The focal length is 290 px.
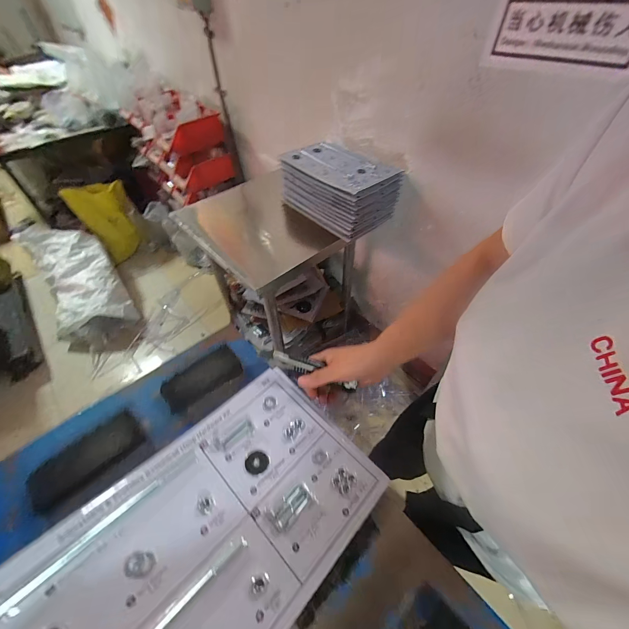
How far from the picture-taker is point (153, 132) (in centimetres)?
192.5

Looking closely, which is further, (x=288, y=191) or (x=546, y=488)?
(x=288, y=191)

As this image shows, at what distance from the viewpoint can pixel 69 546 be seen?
0.318 metres

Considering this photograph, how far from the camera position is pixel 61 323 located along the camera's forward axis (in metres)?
1.808

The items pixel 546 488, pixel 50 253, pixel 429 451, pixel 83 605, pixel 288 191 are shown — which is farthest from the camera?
pixel 50 253

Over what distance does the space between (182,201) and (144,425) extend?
208.1 centimetres

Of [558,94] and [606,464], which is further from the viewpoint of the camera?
[558,94]

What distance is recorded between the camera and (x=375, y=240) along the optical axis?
122.8 centimetres

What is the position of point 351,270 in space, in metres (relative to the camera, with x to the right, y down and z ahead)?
(0.171, -0.203, 1.349)

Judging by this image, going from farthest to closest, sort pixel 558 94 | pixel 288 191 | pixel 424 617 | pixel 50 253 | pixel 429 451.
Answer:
pixel 50 253 → pixel 288 191 → pixel 558 94 → pixel 429 451 → pixel 424 617

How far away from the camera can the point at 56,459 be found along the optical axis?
41.7 centimetres

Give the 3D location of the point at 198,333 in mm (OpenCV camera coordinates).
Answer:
(-752, 122, 1889)

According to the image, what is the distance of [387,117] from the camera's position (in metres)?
1.086

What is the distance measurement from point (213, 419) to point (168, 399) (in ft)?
0.377

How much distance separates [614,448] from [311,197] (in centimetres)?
108.2

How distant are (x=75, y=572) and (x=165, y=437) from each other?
0.592 ft

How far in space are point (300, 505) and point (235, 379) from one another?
0.773 feet

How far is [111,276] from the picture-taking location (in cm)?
192.9

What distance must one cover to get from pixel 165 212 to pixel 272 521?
2.449 m

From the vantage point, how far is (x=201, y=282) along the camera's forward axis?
200.6cm

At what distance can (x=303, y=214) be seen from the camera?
1.172 metres

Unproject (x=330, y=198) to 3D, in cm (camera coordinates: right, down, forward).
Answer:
(5.6, -40.9, 102.8)

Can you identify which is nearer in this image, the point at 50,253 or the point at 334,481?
the point at 334,481
